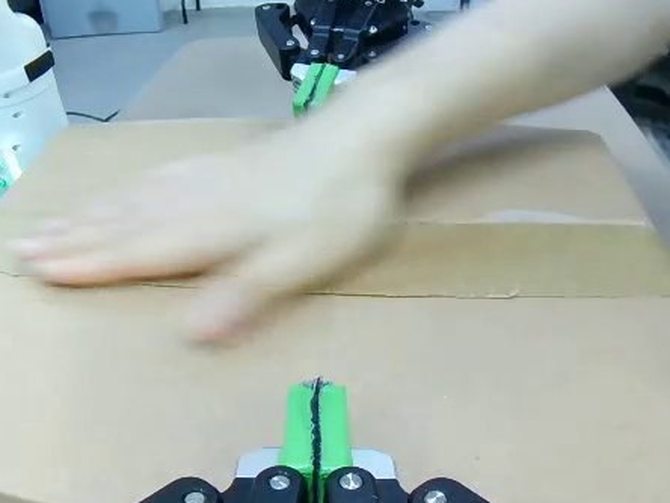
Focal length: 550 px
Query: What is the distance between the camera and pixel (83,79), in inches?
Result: 114.3 in
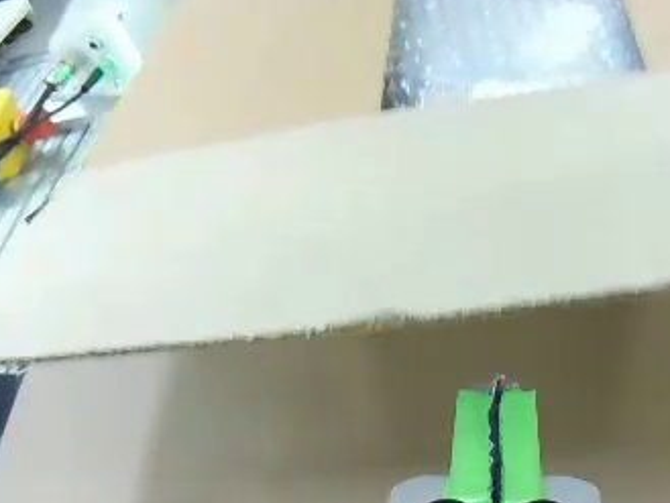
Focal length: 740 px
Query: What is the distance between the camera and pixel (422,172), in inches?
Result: 8.0 in
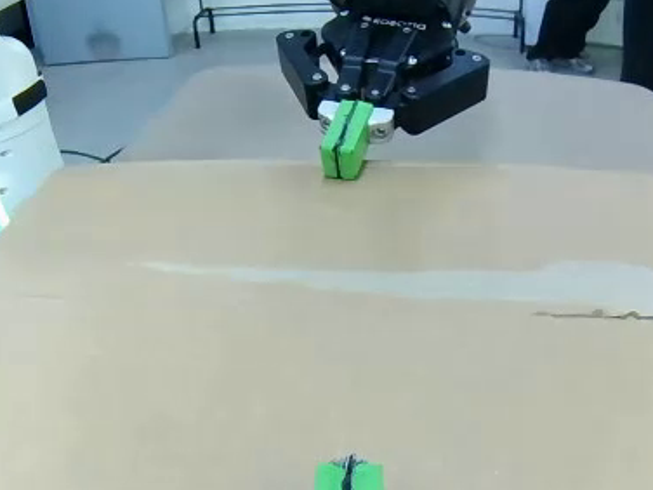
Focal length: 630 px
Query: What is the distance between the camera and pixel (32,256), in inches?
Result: 10.5 in
